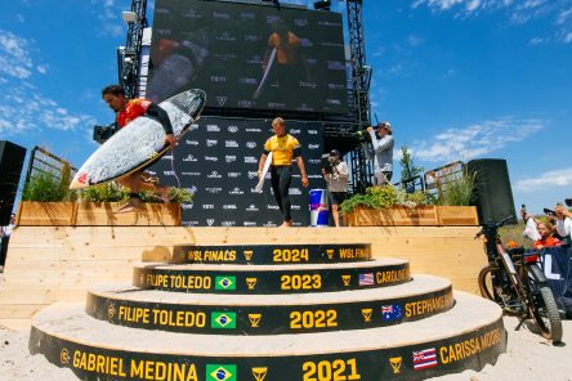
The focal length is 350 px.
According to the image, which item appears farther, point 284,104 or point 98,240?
point 284,104

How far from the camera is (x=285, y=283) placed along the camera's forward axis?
11.2 ft

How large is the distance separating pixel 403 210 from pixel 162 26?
42.3ft

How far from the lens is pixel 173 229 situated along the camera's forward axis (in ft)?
15.6

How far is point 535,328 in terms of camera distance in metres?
4.53

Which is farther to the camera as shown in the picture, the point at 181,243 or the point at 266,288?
the point at 181,243

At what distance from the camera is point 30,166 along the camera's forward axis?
462cm

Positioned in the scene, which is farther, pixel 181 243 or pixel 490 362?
pixel 181 243

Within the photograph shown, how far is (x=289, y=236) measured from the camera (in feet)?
16.5

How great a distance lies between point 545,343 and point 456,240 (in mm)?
1969

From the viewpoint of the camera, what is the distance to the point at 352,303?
3.05 metres

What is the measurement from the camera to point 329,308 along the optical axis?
3.00 m

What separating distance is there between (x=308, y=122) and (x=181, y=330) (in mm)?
12178

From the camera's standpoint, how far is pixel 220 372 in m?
2.35

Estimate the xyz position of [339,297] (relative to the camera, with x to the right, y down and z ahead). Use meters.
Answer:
(0.45, 0.93, 3.21)

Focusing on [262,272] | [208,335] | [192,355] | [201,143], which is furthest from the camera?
[201,143]

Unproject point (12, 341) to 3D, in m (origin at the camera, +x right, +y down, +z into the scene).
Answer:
(-2.85, 1.57, 3.47)

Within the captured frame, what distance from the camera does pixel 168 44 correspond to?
13.7 meters

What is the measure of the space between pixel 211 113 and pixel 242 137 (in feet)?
5.99

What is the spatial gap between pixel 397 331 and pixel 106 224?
3.77 m

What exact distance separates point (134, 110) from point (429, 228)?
474 centimetres

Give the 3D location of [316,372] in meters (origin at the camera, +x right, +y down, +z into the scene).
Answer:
(0.18, 1.18, 2.42)

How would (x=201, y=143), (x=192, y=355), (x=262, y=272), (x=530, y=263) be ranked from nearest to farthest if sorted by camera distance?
(x=192, y=355) → (x=262, y=272) → (x=530, y=263) → (x=201, y=143)
